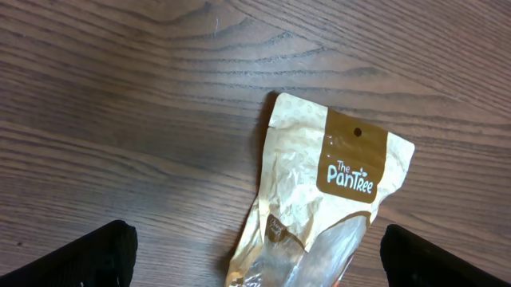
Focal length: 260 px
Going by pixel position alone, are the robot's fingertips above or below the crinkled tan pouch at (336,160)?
Below
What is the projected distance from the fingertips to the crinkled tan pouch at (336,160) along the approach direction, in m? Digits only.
0.106
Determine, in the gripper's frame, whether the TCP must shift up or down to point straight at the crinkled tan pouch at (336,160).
down
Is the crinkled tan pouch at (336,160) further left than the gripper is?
No
